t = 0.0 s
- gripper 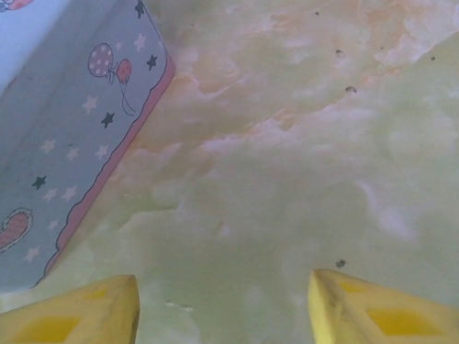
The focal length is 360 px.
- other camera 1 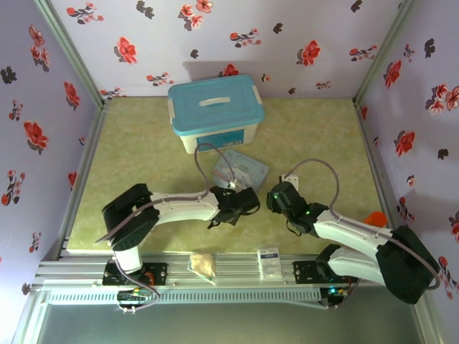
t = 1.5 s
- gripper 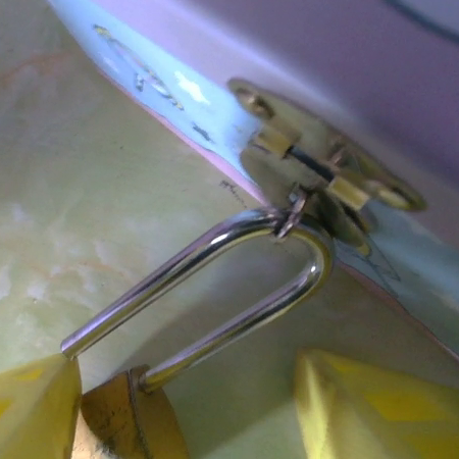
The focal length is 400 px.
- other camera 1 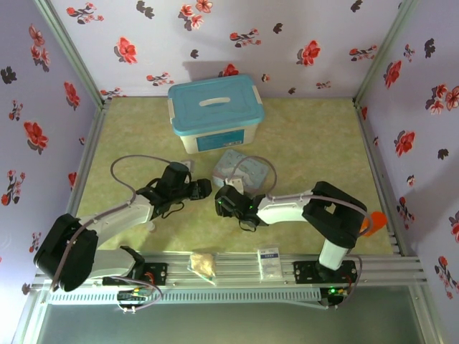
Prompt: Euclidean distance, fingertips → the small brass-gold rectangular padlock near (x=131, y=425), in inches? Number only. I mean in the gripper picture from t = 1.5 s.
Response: 0.7

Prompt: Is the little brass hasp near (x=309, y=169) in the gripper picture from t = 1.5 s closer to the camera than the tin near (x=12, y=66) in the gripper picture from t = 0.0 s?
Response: Yes.

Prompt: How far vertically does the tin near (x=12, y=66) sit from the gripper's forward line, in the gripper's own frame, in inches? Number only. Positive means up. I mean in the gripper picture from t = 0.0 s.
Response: 2.1

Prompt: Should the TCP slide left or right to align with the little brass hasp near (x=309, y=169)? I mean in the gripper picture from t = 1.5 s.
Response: right

